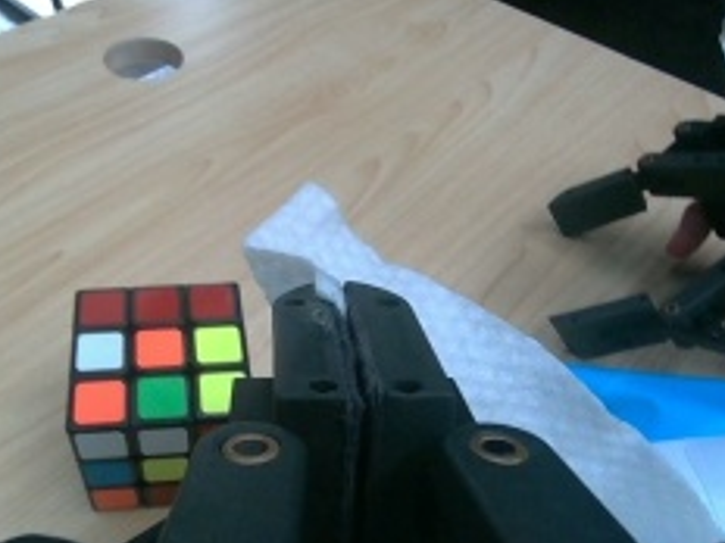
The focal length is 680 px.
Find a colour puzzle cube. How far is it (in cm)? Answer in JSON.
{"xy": [157, 363], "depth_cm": 21.2}
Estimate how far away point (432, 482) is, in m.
0.08
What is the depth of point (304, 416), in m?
0.08
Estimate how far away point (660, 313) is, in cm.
25.8
